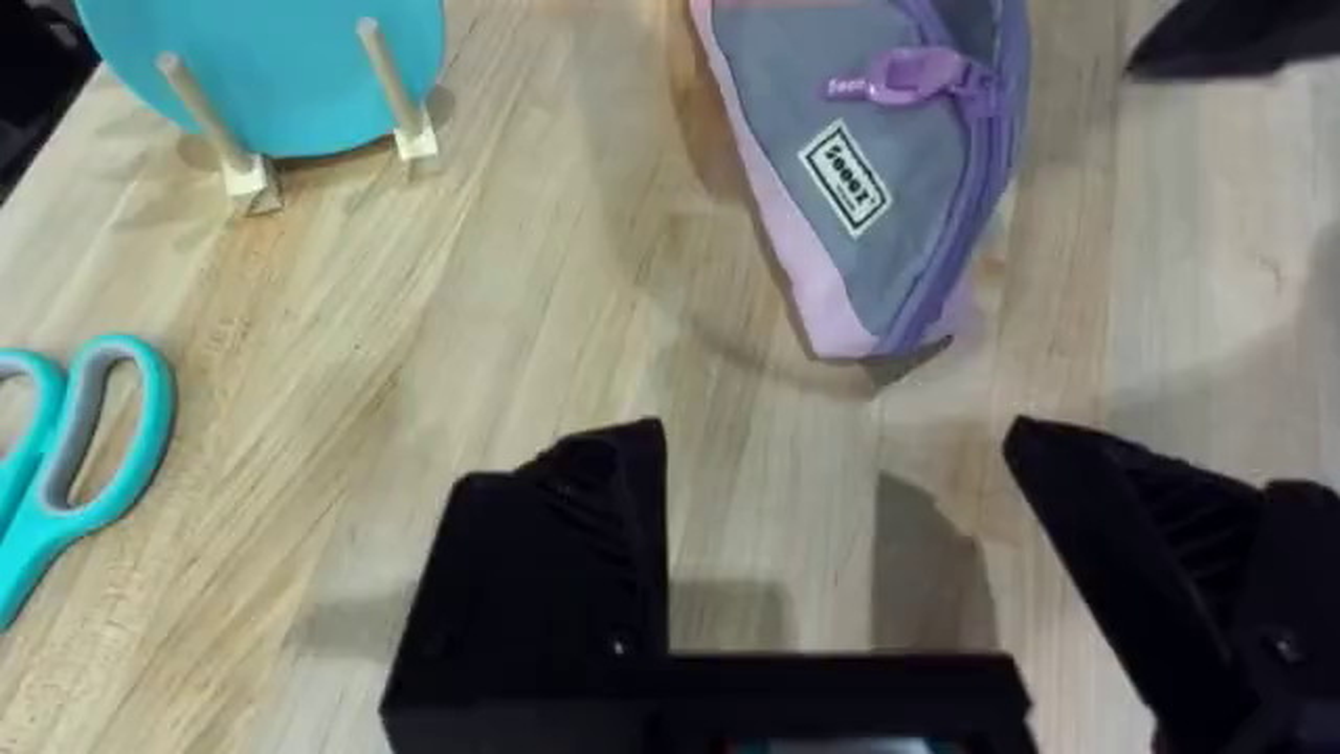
Set the gripper width for the small white label at (x=849, y=185): how wide is it? A rough figure will do.
around 19 mm

Give the depth of the bag at (x=872, y=84) relative to the camera. A rough figure will do.
around 263 mm

length the small white label at (x=849, y=185) please
A rough figure will do.
around 39 mm

What is the distance between the camera and the small white label at (x=849, y=185)? A rough figure will do.
around 282 mm

